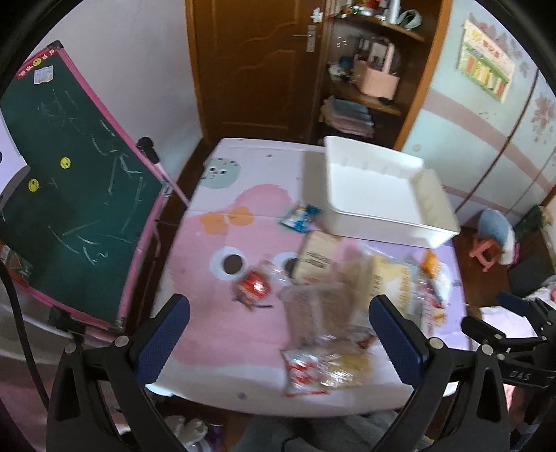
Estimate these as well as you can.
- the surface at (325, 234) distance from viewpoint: 40.4 centimeters
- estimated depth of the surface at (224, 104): 133.2 centimeters
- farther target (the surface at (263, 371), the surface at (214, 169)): The surface at (214, 169)
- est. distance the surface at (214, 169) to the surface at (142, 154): 27.0 centimeters
